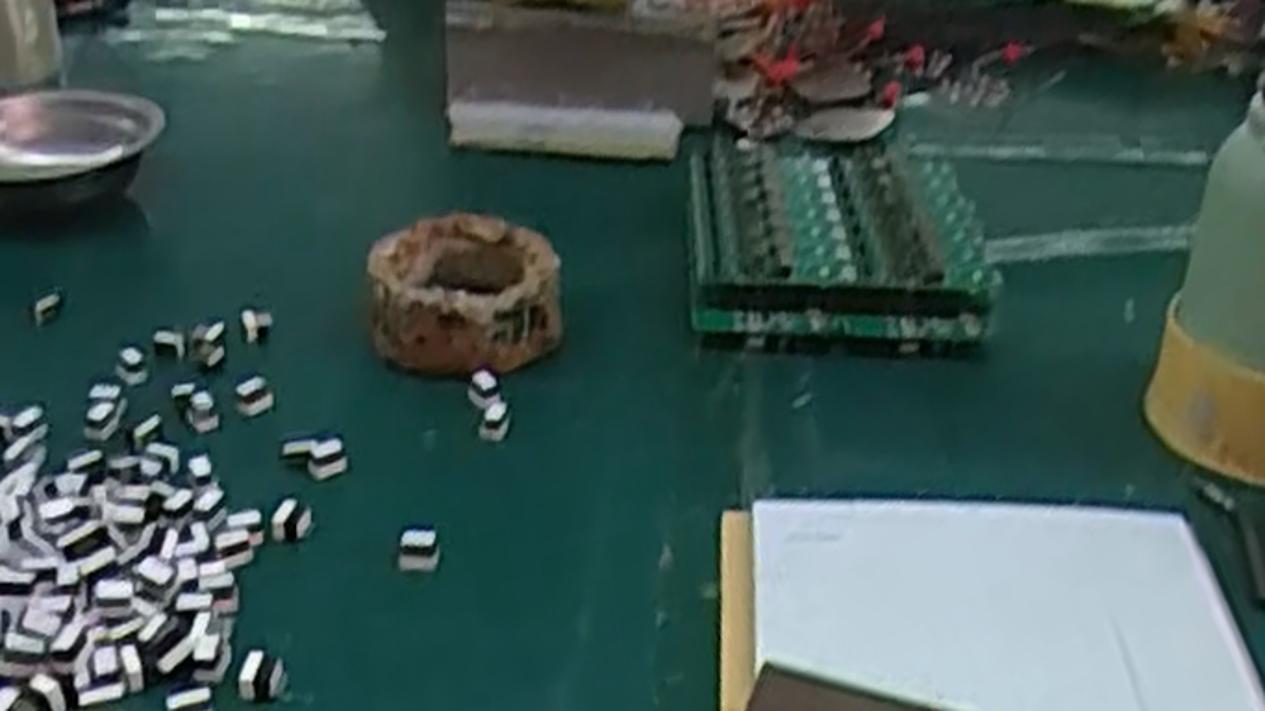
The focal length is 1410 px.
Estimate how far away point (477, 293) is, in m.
0.627
